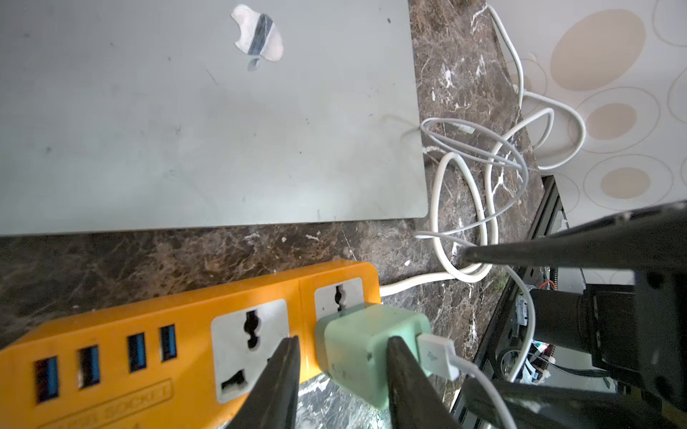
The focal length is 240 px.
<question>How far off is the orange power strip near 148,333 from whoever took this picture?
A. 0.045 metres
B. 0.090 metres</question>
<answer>B</answer>
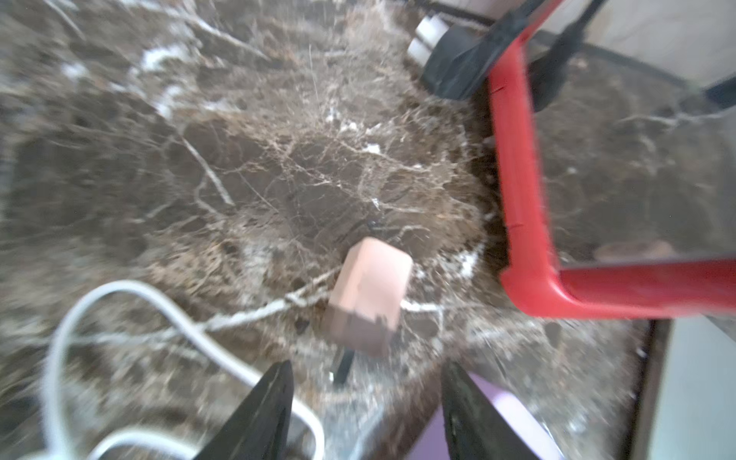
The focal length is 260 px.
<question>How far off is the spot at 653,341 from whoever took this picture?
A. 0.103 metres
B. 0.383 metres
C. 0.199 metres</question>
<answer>C</answer>
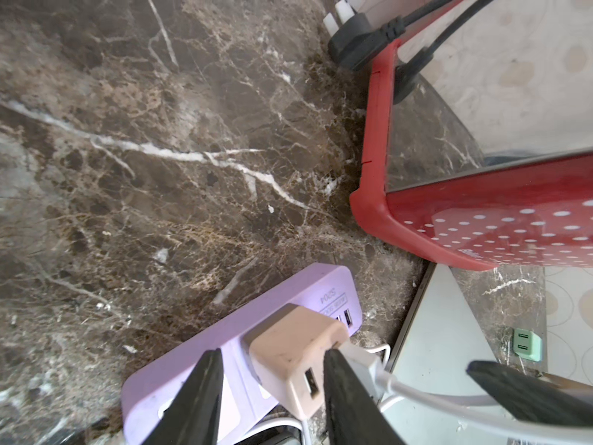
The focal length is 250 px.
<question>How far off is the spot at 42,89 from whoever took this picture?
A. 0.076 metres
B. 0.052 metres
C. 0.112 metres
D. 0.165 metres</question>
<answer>C</answer>
